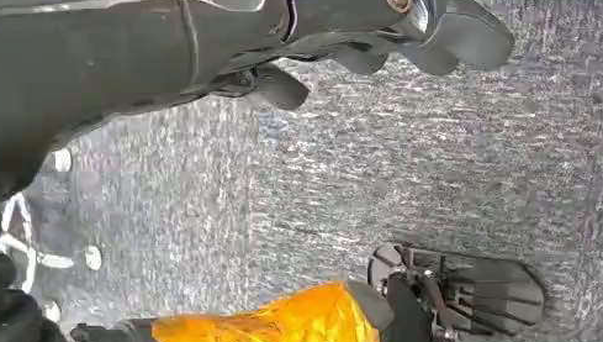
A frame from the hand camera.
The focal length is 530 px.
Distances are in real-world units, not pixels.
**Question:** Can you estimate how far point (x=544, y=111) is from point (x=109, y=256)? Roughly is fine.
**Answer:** 83 cm

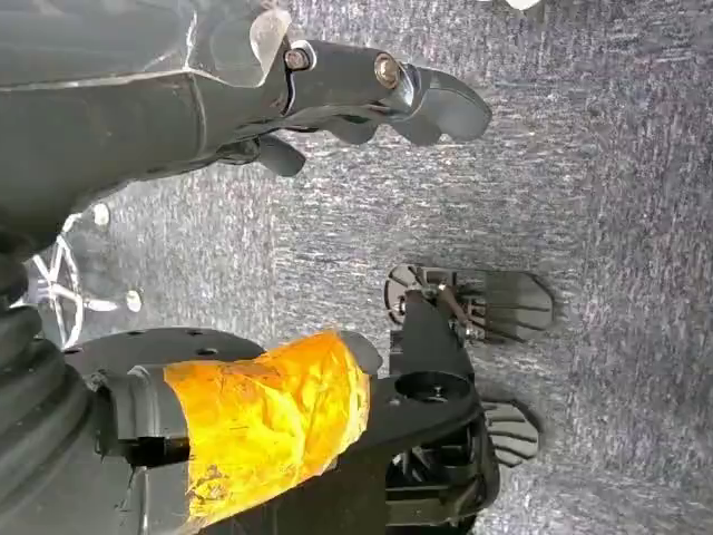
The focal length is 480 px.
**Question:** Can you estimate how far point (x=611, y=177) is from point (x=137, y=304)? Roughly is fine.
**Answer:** 92 cm

